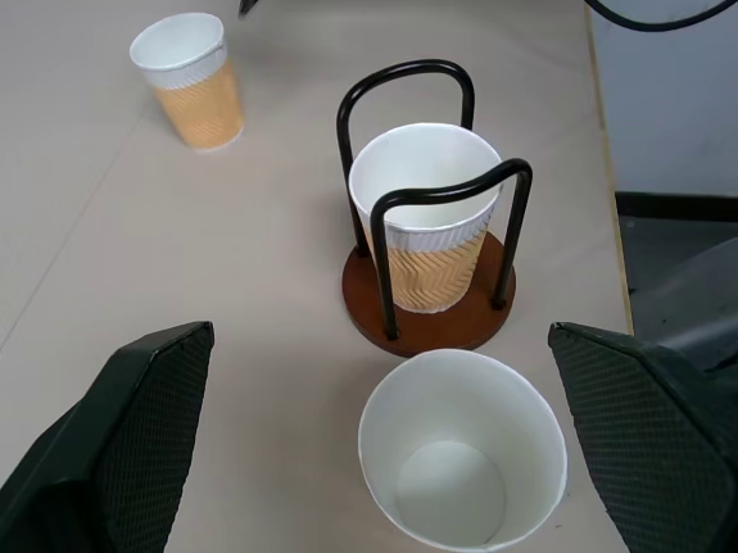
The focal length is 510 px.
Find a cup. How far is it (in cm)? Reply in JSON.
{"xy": [205, 86], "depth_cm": 37.6}
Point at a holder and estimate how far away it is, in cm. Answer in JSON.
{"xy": [479, 314], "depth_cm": 29.7}
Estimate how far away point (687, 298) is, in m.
0.454
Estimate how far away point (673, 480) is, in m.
0.067
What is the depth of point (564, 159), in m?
0.355
